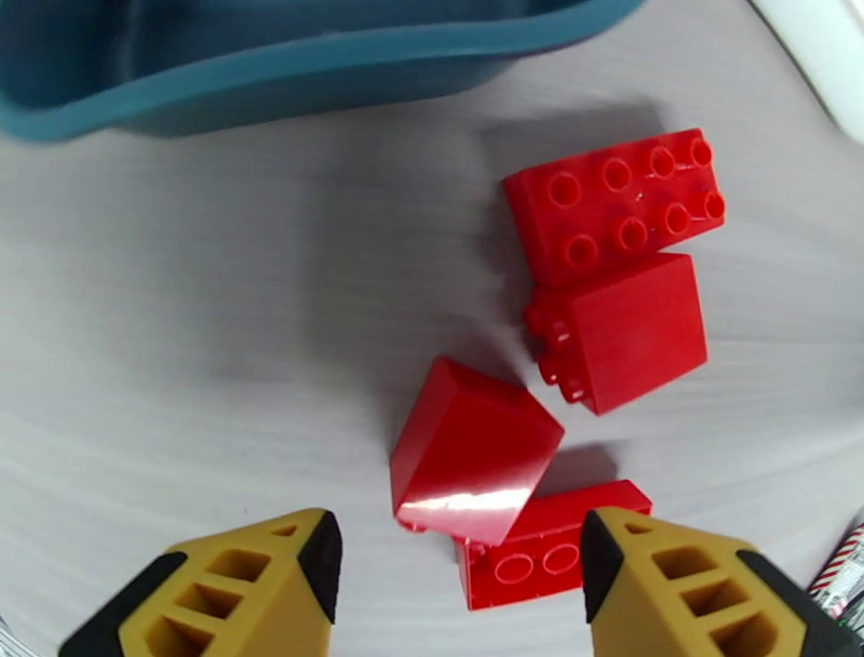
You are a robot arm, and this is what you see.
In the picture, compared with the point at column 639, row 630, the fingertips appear higher.
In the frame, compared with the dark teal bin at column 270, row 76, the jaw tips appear lower.
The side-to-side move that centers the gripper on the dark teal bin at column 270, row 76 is 1.1 inches left.
